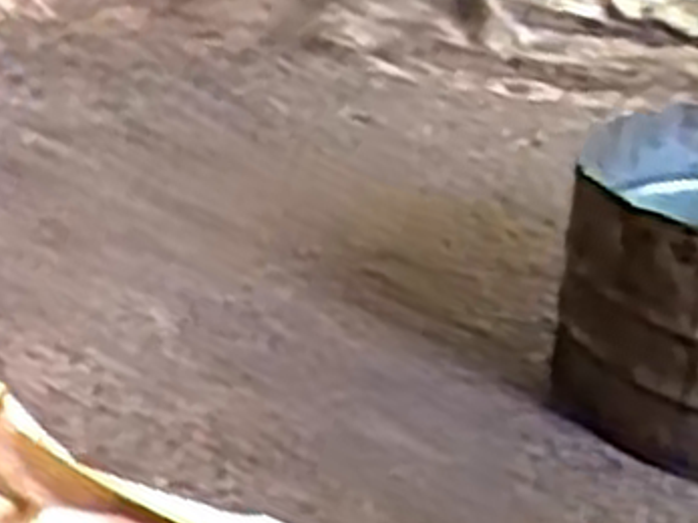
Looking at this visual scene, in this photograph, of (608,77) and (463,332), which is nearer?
(463,332)

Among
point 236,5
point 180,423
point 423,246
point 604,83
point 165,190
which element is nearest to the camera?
point 180,423

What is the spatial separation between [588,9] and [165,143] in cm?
107.8

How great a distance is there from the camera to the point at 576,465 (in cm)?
87.5

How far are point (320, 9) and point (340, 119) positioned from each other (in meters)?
0.96

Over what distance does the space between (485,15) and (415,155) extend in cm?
89.7

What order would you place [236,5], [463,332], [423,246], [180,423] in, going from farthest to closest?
[236,5], [423,246], [463,332], [180,423]

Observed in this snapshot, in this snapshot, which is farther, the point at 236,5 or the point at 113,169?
the point at 236,5

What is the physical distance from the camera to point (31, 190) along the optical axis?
1253 mm

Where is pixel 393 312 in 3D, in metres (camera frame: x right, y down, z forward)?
(0.030, 0.035, 1.042)

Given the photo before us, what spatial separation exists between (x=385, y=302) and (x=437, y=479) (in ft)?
0.73

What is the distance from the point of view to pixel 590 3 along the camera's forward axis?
223.1cm

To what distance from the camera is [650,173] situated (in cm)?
100.1

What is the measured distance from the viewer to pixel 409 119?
4.694ft

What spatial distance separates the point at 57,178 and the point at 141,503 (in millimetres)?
598

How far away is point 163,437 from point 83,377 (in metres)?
0.09

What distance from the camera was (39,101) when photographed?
4.716 feet

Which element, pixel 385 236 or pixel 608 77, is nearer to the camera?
pixel 385 236

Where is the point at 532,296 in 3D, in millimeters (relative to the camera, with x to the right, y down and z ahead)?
(131, 25, 1087)

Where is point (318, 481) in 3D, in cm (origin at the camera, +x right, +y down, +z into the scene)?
(-1.7, 12.2, 84.2)

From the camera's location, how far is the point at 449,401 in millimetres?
943

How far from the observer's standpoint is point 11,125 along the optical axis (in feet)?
4.40

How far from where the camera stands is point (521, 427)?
0.92 m
